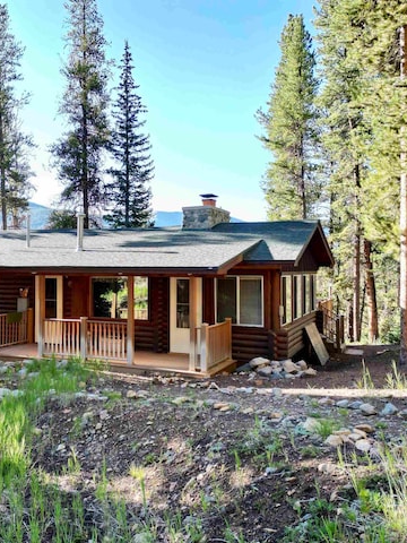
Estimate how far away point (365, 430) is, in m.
4.479
